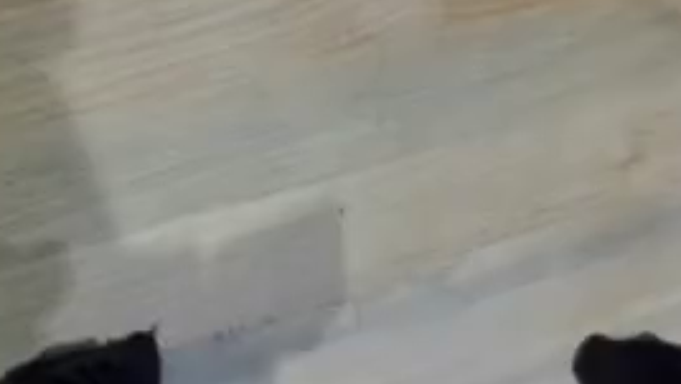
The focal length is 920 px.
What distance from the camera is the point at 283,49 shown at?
34.5 centimetres

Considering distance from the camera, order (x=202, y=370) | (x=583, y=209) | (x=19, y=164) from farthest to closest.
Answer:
(x=583, y=209) > (x=202, y=370) > (x=19, y=164)

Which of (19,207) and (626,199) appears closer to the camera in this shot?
(19,207)

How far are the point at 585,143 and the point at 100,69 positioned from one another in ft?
0.705

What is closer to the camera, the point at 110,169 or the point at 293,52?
the point at 110,169

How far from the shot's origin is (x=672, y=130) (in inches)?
17.58

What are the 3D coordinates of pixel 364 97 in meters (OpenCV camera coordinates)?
(0.008, -0.035, 0.364)

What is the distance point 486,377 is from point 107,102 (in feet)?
0.673

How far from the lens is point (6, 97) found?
0.966 ft

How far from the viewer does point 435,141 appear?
38.3 centimetres

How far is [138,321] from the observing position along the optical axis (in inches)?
12.84

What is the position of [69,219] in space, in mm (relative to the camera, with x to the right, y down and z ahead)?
(-93, 9, 310)

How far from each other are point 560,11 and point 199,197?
0.171 meters

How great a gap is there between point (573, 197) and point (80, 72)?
222 millimetres

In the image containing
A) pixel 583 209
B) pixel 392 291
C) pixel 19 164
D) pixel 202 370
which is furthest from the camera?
pixel 583 209

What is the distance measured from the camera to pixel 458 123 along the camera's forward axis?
388mm

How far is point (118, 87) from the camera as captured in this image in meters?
0.314

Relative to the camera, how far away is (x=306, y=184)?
1.166 feet

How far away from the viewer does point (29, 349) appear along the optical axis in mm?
307

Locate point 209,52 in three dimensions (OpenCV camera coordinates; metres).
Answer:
(-0.046, -0.049, 0.330)

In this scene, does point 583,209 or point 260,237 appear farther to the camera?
point 583,209

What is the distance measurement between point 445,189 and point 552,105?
60 millimetres

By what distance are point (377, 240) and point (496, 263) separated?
60mm
